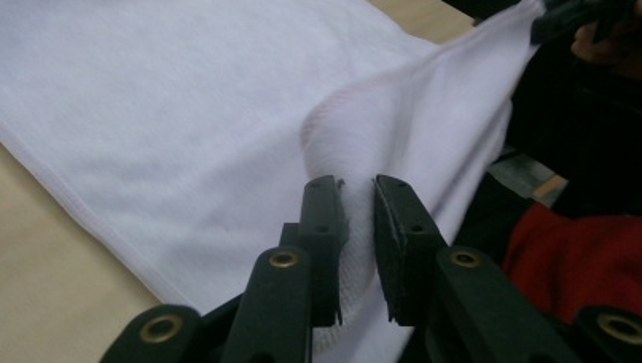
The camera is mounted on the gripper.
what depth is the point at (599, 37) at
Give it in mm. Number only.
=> 295
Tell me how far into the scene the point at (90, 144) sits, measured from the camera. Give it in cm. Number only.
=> 17
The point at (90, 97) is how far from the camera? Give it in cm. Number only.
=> 19
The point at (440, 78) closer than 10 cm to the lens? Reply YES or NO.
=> NO
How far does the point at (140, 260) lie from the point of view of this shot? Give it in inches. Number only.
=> 6
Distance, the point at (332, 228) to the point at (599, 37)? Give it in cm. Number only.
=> 35
